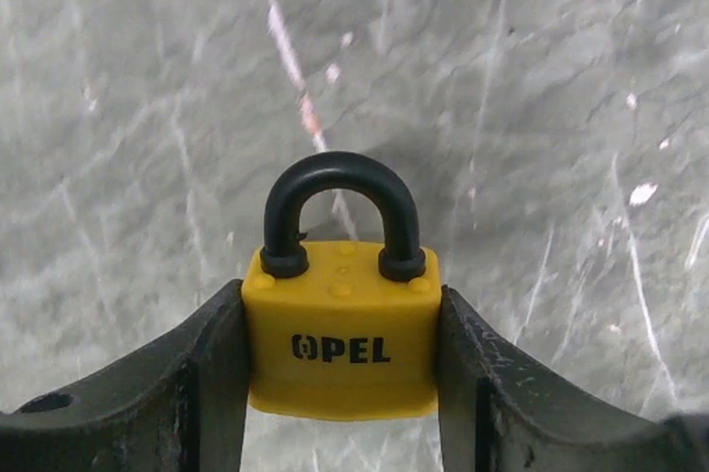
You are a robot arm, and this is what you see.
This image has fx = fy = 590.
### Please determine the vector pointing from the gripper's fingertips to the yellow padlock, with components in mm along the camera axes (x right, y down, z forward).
(-1, -2, -23)

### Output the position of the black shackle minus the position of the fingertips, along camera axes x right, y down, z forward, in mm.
(-1, -29, -30)

